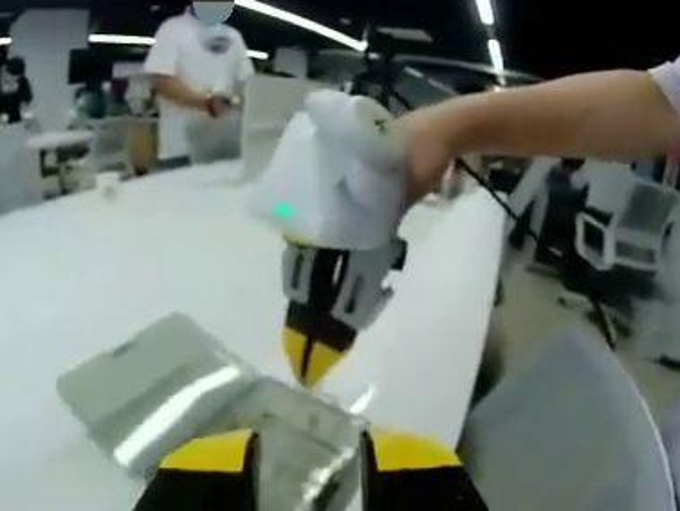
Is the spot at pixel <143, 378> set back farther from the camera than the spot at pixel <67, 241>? Nope.
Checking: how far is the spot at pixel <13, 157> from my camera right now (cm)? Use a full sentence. The spot at pixel <13, 157> is at a depth of 91.3 cm.
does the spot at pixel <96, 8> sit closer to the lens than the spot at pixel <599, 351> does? Nope.
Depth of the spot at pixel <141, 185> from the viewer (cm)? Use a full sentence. Judging by eye, the spot at pixel <141, 185> is 116.2 cm from the camera.
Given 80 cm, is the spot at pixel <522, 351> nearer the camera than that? Nope.
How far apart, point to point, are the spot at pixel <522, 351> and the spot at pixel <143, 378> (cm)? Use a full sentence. The distance of the spot at pixel <522, 351> from the spot at pixel <143, 378> is about 196.7 cm.
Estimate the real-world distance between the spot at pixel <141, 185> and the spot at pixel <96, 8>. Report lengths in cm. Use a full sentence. The distance of the spot at pixel <141, 185> from the spot at pixel <96, 8> is about 498.1 cm.
